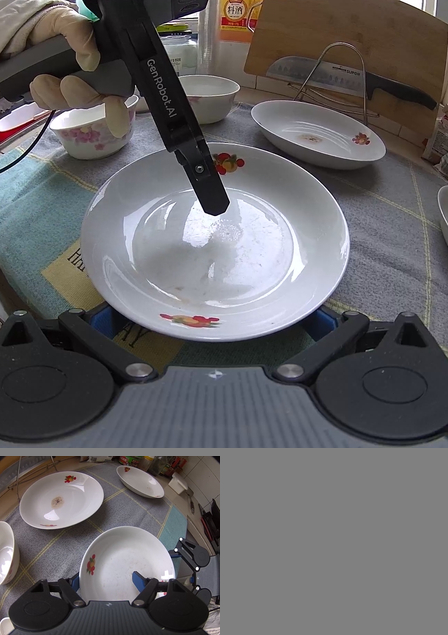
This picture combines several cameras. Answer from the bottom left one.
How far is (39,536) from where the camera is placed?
16.1cm

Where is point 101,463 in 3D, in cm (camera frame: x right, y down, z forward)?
(-3.3, -33.7, 30.6)

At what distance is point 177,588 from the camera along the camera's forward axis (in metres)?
0.077

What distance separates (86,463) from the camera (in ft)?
0.941

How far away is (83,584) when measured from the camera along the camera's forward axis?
125mm

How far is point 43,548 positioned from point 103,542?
0.359 ft

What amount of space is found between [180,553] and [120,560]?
0.126 meters

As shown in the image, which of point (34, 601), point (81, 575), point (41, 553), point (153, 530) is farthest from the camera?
point (153, 530)

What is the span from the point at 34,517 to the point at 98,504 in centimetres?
13.0

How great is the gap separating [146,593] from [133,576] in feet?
0.238

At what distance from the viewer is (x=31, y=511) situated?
0.505 ft

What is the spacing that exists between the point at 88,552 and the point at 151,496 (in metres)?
0.241

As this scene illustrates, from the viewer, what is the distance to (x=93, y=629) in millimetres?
39

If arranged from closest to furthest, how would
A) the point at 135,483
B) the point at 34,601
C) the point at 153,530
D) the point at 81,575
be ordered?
the point at 34,601, the point at 81,575, the point at 153,530, the point at 135,483

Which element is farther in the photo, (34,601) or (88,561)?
(88,561)

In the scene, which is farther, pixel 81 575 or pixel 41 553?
pixel 41 553

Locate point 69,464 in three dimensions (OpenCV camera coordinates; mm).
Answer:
(-145, -306, 263)

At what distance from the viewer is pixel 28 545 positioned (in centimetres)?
14.8

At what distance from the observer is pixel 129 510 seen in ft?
0.792

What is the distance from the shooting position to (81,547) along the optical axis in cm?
17.8

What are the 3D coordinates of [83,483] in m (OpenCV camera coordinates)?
(-0.065, -0.161, 0.214)

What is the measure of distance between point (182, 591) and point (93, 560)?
0.399ft

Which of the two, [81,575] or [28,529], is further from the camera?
[28,529]
